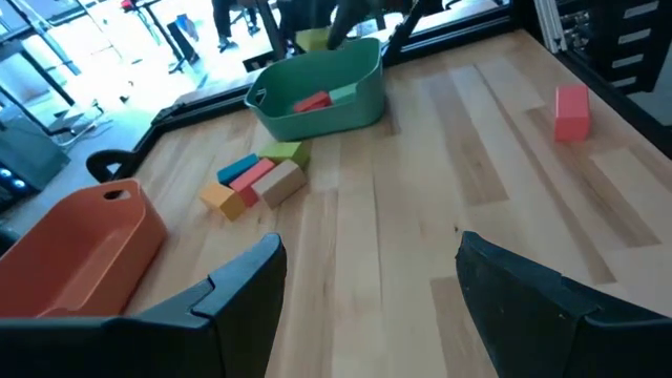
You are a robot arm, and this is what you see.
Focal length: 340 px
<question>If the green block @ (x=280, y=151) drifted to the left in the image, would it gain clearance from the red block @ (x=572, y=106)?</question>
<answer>yes</answer>
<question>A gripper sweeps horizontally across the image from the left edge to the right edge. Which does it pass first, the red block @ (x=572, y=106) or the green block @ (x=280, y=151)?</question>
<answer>the green block</answer>
